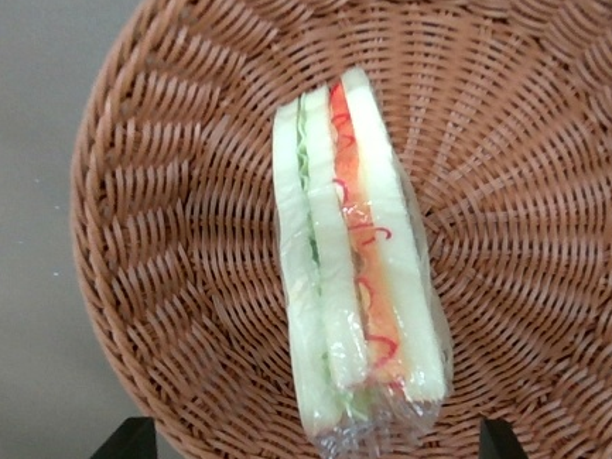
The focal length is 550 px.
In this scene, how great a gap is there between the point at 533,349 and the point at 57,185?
0.270 m

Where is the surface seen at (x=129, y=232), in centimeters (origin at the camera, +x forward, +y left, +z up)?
(27.0, 8.3, -0.2)

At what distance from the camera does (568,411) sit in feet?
0.838

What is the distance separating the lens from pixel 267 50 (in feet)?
0.882

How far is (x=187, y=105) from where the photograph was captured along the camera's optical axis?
26.9 centimetres

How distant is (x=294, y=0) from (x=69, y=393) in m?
0.257

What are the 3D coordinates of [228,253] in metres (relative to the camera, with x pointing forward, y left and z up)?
(0.292, 0.040, -0.013)

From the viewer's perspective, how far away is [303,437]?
0.291 metres

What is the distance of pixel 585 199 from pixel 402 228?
0.386ft

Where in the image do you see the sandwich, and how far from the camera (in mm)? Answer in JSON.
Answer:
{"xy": [351, 276], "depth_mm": 186}

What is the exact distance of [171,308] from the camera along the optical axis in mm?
287

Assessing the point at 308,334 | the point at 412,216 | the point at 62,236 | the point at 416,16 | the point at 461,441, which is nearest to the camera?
the point at 308,334

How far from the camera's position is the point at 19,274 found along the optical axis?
1.076ft

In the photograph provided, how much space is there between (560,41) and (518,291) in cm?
11.9

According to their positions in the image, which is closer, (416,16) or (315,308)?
(315,308)

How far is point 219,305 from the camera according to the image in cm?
30.0

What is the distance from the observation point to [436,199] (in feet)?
0.876

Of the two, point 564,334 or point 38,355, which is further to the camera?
point 38,355
